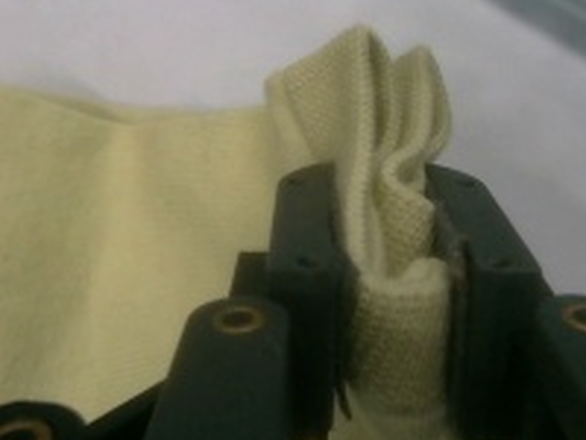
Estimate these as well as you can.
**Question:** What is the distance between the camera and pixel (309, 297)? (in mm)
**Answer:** 77 mm

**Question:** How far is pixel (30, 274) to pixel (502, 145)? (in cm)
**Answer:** 11 cm

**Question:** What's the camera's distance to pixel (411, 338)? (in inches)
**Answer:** 3 in

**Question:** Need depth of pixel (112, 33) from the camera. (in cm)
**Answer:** 16 cm

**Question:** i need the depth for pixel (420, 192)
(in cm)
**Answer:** 10 cm

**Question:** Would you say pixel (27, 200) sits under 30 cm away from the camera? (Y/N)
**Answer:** Y

